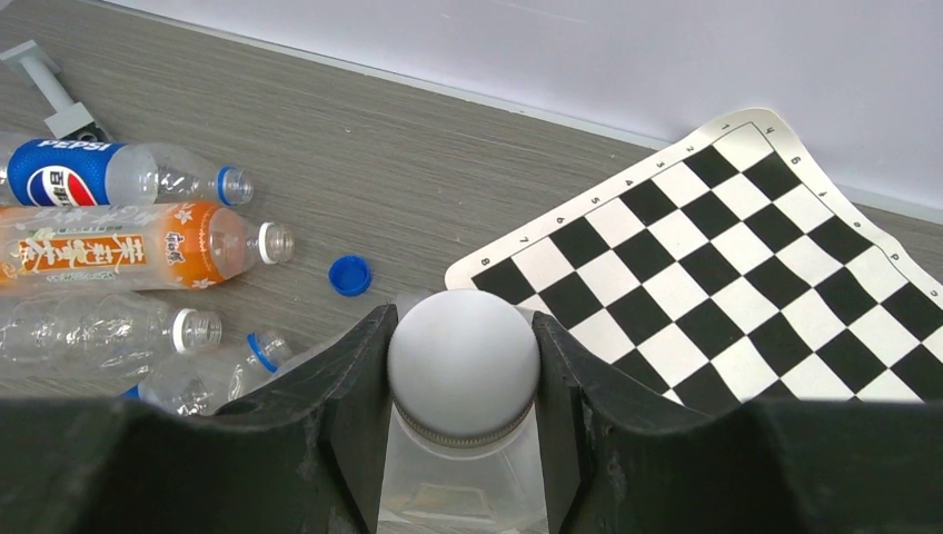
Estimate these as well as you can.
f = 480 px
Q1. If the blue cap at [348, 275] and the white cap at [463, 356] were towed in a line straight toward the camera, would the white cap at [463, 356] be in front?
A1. Yes.

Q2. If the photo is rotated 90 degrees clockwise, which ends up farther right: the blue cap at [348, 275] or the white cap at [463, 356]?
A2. The blue cap.

